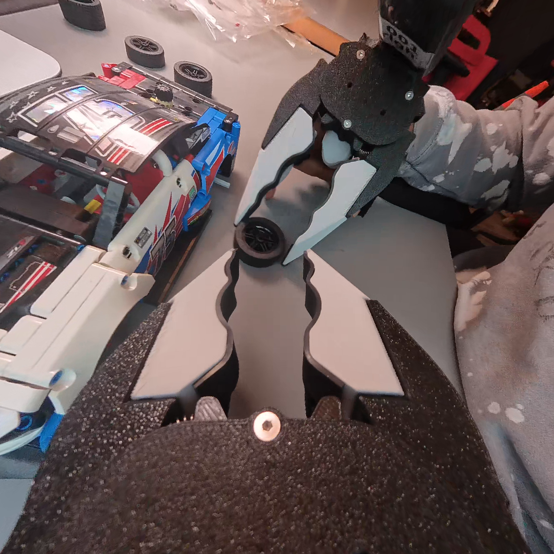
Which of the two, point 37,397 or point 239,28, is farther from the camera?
point 239,28

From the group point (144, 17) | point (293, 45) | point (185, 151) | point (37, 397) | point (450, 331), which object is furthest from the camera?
point (293, 45)

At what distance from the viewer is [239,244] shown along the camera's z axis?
0.616 ft

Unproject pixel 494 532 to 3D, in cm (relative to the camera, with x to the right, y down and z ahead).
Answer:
(3.8, 4.5, 4.1)

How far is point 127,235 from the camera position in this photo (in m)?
0.13

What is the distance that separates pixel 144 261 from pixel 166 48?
365mm

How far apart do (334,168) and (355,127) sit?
0.164 ft

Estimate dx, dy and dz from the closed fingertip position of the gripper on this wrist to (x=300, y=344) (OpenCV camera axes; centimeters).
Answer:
(1.8, 6.7, 2.6)

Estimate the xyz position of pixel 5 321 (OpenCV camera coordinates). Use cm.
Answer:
(-11.3, 1.9, 9.7)

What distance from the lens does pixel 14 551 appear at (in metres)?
0.04

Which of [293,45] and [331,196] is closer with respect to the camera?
[331,196]

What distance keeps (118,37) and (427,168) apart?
42.8cm

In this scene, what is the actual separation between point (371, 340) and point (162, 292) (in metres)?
0.14

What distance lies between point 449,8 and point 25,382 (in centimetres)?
22.2

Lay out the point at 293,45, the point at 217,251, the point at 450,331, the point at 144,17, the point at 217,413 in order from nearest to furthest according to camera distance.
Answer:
the point at 217,413 < the point at 217,251 < the point at 450,331 < the point at 144,17 < the point at 293,45

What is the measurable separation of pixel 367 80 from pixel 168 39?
350 millimetres

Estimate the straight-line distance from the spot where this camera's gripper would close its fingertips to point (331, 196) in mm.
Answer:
70

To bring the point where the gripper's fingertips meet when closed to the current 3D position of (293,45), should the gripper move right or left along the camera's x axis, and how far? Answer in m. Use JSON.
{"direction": "right", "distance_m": 0.032}

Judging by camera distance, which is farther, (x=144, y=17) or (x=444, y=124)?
(x=144, y=17)

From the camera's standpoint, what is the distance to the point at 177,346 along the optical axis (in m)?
0.07

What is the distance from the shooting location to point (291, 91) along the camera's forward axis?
0.568 feet

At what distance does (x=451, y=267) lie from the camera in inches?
11.16

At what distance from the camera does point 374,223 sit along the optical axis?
0.28 m

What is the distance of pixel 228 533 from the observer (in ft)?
0.12

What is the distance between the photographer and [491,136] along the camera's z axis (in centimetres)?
27.6

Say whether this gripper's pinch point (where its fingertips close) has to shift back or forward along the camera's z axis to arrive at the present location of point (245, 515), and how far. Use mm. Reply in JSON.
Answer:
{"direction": "back", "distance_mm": 113}

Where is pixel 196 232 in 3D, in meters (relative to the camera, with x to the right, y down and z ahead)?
(-0.067, -0.037, 0.192)
